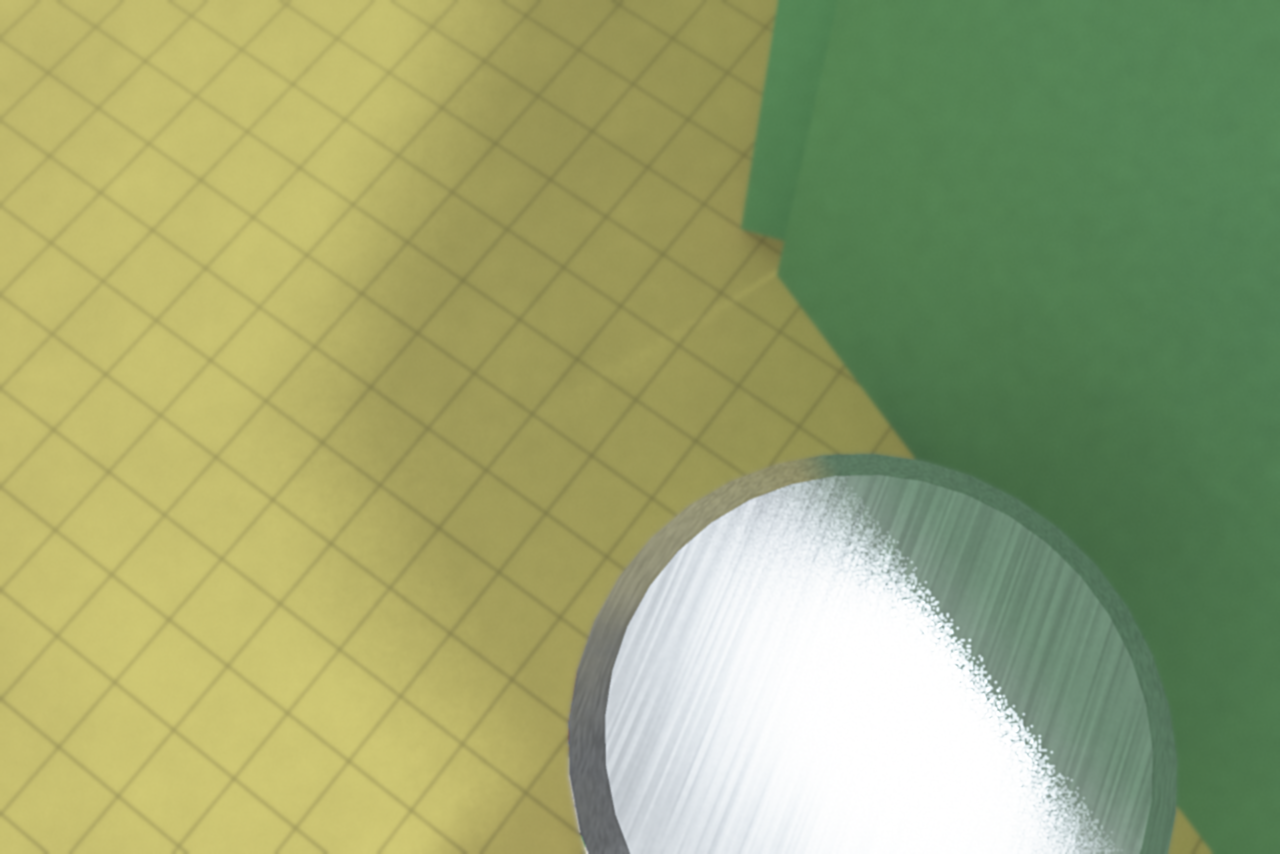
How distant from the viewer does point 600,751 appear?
15.6 centimetres

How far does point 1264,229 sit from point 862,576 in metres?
0.059

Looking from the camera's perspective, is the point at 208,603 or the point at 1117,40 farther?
the point at 208,603

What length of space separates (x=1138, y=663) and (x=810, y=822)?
0.132 ft

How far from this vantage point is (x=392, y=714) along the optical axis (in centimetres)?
27.8

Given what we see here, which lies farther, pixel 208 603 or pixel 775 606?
pixel 208 603

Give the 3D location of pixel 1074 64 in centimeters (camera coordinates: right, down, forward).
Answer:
(5.3, -4.4, 17.9)

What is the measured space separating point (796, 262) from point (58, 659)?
0.532 ft

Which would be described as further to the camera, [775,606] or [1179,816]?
[1179,816]

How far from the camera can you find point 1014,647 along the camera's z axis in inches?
6.29

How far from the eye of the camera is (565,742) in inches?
10.87

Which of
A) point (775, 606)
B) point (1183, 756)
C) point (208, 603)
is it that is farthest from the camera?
point (208, 603)

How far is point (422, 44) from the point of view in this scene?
1.081ft

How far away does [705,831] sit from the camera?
0.501 ft

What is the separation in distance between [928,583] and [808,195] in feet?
0.414

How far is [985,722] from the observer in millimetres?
157

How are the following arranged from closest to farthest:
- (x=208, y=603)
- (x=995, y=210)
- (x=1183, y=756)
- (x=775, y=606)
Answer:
1. (x=775, y=606)
2. (x=995, y=210)
3. (x=1183, y=756)
4. (x=208, y=603)

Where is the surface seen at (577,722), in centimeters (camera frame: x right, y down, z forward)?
(-0.7, 3.2, 15.9)

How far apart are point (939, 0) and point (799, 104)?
6.6 cm

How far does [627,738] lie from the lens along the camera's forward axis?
156 mm

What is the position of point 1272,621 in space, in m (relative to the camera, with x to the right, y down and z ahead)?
(0.089, 0.027, 0.208)

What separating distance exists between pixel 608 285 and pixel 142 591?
111 millimetres

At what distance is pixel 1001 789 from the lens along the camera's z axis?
0.154 meters
